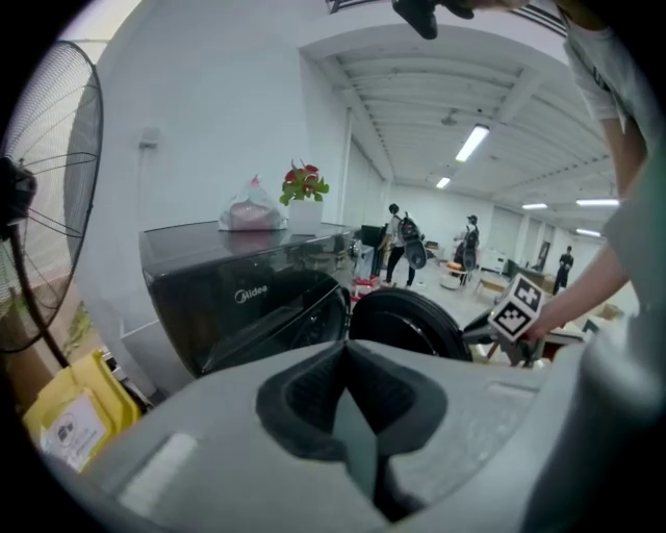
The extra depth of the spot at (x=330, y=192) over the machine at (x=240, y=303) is 1.5 m.
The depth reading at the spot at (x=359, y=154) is 2.5 m.
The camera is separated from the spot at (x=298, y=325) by 0.3 m.
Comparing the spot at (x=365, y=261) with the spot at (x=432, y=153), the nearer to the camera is the spot at (x=365, y=261).
